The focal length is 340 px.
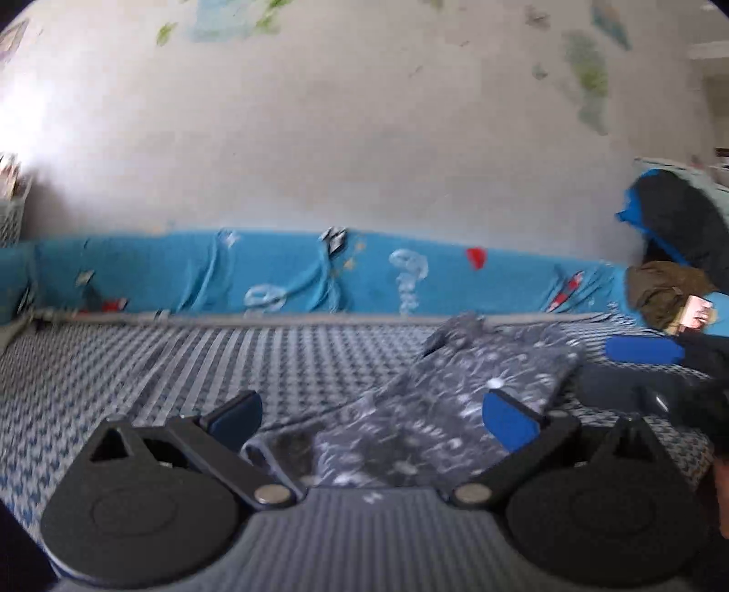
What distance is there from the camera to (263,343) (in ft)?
1.72

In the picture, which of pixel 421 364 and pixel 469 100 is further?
pixel 469 100

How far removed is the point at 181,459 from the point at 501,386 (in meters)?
0.35

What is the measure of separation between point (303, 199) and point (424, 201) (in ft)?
0.96

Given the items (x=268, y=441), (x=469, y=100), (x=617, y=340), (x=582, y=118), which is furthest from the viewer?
(x=582, y=118)

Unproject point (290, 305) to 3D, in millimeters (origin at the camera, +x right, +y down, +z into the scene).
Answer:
(-157, -14, 640)

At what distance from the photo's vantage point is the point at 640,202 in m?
0.70

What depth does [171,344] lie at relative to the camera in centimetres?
47.3

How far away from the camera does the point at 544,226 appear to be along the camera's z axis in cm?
92.0

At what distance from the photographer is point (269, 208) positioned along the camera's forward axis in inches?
27.65

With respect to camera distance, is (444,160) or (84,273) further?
(444,160)

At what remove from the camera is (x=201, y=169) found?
63.6 cm

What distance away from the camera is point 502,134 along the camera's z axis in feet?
2.66

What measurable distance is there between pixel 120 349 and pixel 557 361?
64.8 centimetres

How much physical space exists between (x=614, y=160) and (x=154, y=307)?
1.53 m

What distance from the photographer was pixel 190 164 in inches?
24.61

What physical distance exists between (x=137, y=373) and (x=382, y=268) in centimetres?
49.4

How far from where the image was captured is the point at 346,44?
639mm

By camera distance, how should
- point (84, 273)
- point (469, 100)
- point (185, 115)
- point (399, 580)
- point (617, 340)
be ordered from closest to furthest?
point (399, 580)
point (617, 340)
point (84, 273)
point (185, 115)
point (469, 100)

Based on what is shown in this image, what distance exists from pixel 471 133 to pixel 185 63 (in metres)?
0.76

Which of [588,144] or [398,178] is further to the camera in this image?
[588,144]

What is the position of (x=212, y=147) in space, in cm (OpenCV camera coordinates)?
(-35.6, -37.0, 63.0)

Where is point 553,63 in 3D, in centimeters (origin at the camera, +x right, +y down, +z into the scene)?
(61.8, -85.3, 79.4)
